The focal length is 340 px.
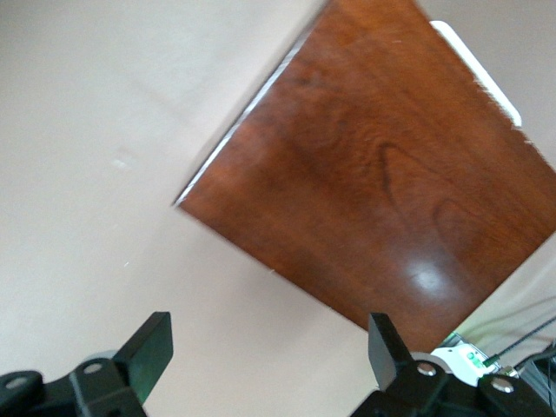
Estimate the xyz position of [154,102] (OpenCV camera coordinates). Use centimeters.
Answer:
(-17.2, -14.8, 45.4)

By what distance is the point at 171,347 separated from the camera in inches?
6.07

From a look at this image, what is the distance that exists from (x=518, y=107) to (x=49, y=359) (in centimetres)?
87.1

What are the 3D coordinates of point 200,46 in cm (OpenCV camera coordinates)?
(-10.6, -21.8, 44.0)

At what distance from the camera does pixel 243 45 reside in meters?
0.447

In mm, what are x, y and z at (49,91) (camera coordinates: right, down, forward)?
(-299, -156, 431)

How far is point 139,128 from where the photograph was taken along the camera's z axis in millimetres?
462

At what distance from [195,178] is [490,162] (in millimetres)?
280

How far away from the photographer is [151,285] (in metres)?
0.542

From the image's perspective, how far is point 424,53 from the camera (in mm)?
281

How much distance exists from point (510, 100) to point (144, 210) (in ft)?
1.942

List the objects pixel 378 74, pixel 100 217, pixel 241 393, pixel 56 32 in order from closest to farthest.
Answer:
pixel 378 74 → pixel 56 32 → pixel 100 217 → pixel 241 393

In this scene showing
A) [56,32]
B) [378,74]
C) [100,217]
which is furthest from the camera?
[100,217]

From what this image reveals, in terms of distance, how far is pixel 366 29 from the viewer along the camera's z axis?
0.269 m

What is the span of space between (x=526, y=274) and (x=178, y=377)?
70.4cm

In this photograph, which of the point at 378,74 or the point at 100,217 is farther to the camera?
the point at 100,217

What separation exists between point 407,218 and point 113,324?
49.4 centimetres

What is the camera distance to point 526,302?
2.276 ft

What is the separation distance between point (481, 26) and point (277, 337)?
59.3 cm

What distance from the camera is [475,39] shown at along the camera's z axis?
48.8 cm

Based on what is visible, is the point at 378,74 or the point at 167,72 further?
the point at 167,72

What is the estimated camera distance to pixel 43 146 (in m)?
0.451

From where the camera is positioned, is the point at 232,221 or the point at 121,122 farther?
the point at 121,122
